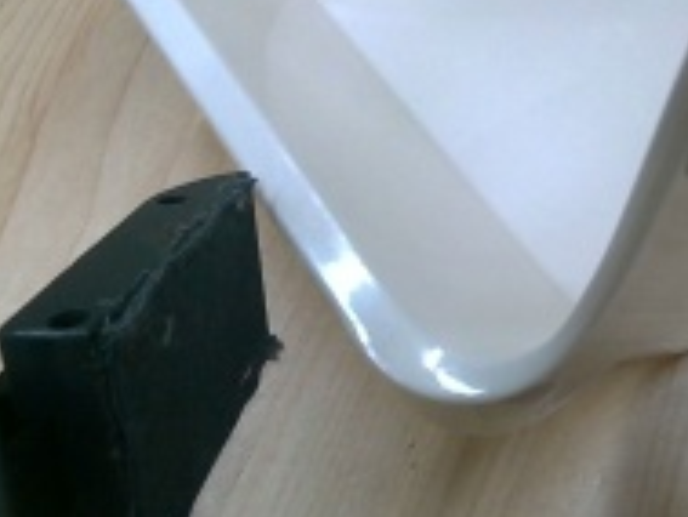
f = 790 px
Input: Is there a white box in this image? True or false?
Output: True
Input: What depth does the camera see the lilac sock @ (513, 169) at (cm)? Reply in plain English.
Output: I can't answer that: there isn't a lilac sock in the photo.
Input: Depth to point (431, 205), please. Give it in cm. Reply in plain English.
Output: The estimated depth of point (431, 205) from the camera is 15.5 centimeters.
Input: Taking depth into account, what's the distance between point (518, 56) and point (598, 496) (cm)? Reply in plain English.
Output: Going straight from point (518, 56) to point (598, 496) covers 9.9 centimeters.
